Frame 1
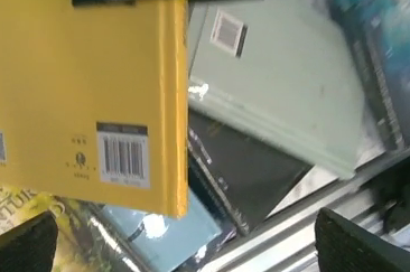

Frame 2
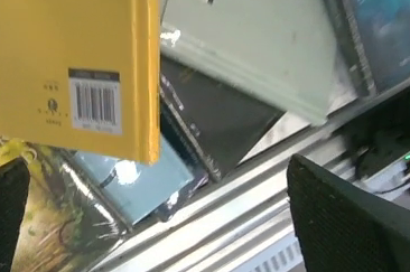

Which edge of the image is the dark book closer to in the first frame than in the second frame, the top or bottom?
bottom
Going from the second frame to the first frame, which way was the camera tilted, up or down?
up
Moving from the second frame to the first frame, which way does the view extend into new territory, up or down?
up
